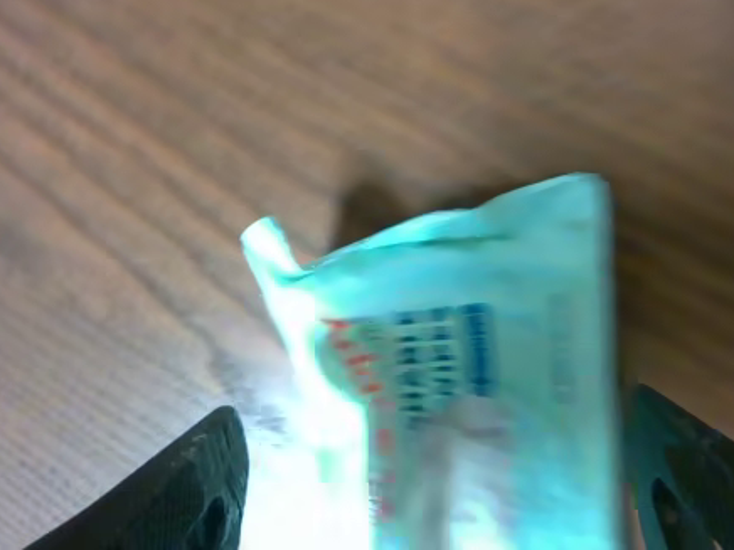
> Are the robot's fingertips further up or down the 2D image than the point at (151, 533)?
up
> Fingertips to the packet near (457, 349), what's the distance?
about 25 mm
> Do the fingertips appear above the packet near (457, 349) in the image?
no
